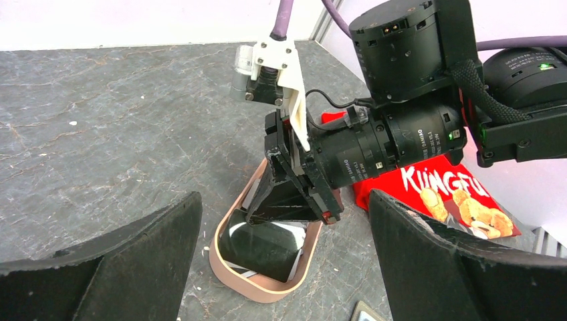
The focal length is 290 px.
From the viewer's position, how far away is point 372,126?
22.0cm

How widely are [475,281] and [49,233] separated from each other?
33.2cm

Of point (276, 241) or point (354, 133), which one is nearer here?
point (354, 133)

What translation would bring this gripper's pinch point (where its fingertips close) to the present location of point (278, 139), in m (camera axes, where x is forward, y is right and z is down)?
(0.070, -0.005, -0.035)

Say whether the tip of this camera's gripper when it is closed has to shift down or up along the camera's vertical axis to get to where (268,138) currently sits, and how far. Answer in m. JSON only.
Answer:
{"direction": "up", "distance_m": 0.037}

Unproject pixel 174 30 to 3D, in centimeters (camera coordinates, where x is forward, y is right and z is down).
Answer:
(53.4, -21.2, -24.3)

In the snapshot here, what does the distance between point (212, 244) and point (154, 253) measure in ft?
0.697

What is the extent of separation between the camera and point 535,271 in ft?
0.161

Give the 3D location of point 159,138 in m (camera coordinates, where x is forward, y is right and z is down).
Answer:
(0.382, -0.171, -0.030)

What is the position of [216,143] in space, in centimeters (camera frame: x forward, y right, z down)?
(41.8, -10.3, -2.6)

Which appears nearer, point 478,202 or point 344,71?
point 478,202

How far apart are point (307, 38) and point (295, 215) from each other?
68.4cm

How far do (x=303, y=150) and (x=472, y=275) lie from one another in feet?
0.508

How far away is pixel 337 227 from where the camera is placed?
0.403m

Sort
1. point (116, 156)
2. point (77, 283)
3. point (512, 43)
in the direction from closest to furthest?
point (77, 283) < point (512, 43) < point (116, 156)

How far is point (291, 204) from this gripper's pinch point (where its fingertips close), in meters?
0.127

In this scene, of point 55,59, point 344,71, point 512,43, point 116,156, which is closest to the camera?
point 512,43

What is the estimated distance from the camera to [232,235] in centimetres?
30.9

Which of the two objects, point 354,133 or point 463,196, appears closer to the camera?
point 354,133

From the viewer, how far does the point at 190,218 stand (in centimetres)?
13.0

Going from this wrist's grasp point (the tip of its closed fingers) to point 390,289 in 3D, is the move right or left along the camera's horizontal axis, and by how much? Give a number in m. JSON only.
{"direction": "right", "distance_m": 0.044}

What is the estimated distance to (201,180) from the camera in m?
0.366

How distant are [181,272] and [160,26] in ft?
1.705

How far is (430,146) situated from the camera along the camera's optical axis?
0.213 metres

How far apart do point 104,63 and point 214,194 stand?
0.274m

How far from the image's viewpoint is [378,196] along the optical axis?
13.4cm

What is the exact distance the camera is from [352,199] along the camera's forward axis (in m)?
0.451
